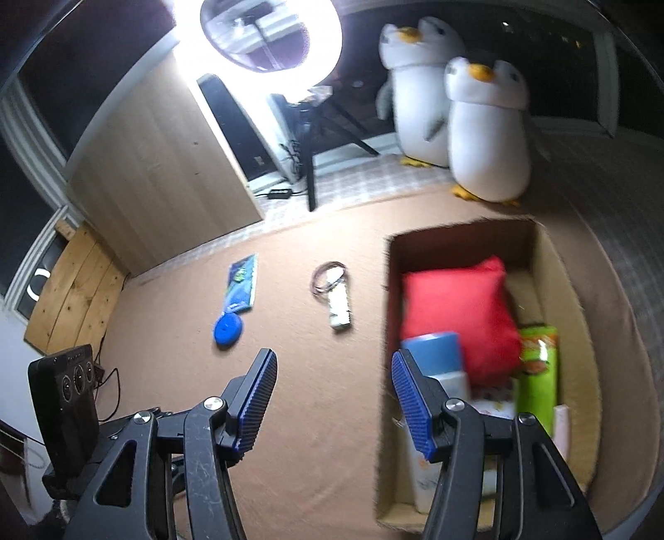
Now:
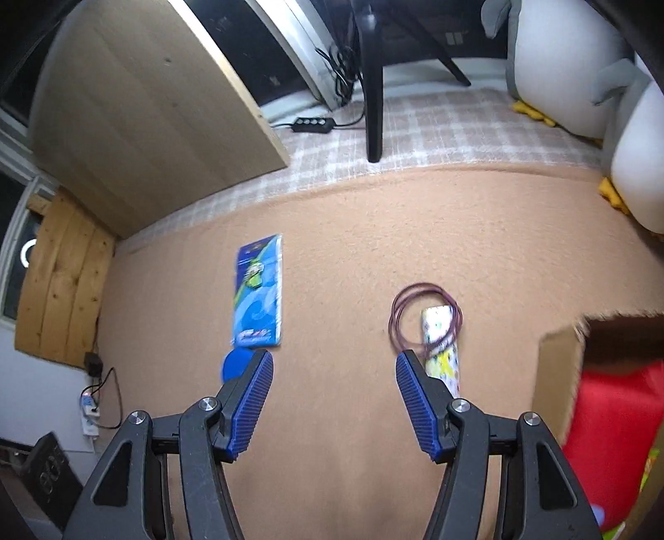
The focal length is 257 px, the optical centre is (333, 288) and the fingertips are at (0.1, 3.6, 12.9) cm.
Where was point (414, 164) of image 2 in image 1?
[334, 208]
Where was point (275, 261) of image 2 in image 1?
[253, 266]
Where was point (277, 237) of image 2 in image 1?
[255, 255]
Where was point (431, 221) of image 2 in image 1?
[338, 234]
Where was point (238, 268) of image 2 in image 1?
[230, 274]
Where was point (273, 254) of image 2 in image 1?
[252, 264]
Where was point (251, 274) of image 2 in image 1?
[238, 275]
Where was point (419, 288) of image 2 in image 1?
[328, 263]
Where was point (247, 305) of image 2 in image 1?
[234, 291]
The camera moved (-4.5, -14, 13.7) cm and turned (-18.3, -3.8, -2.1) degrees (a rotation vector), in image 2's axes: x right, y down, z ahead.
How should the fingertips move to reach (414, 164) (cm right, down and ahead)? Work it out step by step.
In image 1: (334, 208)
Lens distortion: too large to triangulate
Depth ≈ 22.1 cm
Right of the camera ≈ 7.9 cm
Down from the camera ≈ -12.1 cm
From the fingertips = (right, down, depth) − fingertips = (7.9, -12.1, 22.1) − (0.1, 3.6, 12.9) = (7.8, -15.7, 9.2) cm
Between the fingers? no
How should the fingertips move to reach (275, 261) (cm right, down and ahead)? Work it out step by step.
In image 1: (253, 266)
Lens distortion: small
Corrected for the turn = (253, 266) rotated by (18.3, 3.8, 2.1) degrees = (268, 176)
Disparity in y = 176 − 261 = -85 px
Pixels from centre = 176 − 288 = -112 px
Depth = (focal length × move down − pixels from centre × move ahead) ÷ disparity = (257 × (-14) − (-112) × 13.7) ÷ (-85) = (-3598 − (-1534.4)) ÷ (-85) = -2063.6 ÷ (-85) = 24.3 cm
Right of the camera ≈ -5.6 cm
Down from the camera ≈ -2.7 cm
From the fingertips = (right, down, depth) − fingertips = (-5.6, -2.7, 24.3) − (0.1, 3.6, 12.9) = (-5.7, -6.3, 11.4) cm
Between the fingers? no
